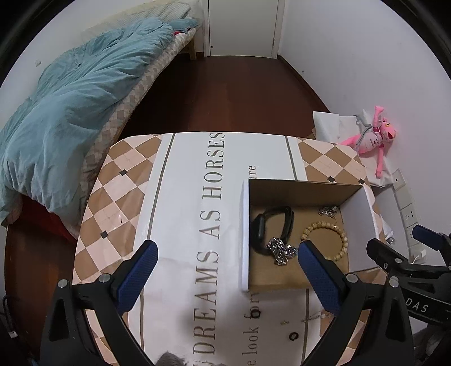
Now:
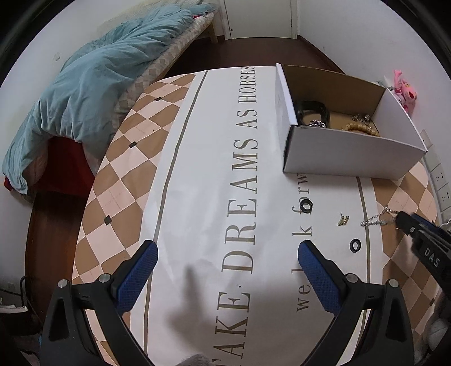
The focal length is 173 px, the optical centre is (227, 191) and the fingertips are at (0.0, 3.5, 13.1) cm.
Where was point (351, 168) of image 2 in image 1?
[302, 281]
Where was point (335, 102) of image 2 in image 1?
[302, 199]
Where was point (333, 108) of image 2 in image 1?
[299, 203]
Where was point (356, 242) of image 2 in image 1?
[294, 334]
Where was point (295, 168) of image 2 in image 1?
[249, 285]
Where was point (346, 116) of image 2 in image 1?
[313, 210]
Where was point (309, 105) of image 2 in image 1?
[274, 208]
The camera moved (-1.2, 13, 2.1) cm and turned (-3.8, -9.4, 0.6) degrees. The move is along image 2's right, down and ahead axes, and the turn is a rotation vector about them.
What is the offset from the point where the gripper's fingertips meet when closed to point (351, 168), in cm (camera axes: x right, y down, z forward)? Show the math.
Same point in image 1: (302, 281)
Lens distortion: too large to triangulate
Estimated depth ≈ 15.1 cm
Right of the camera ≈ 13.4 cm
Down from the camera ≈ -2.5 cm
Offset = (right, down, depth) − fingertips = (13.4, -2.5, 15.1) − (0.0, 3.5, 13.1) = (13.4, -6.0, 2.0) cm
Between the fingers? no
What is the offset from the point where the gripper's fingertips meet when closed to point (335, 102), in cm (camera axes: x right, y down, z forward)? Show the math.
Same point in image 1: (302, 199)
Lens distortion: too large to triangulate
Estimated depth ≈ 19.2 cm
Right of the camera ≈ 15.8 cm
Down from the camera ≈ -13.1 cm
Offset = (right, down, depth) − fingertips = (15.8, -13.1, 19.2) − (0.0, 3.5, 13.1) = (15.8, -16.6, 6.1) cm
Between the fingers? no
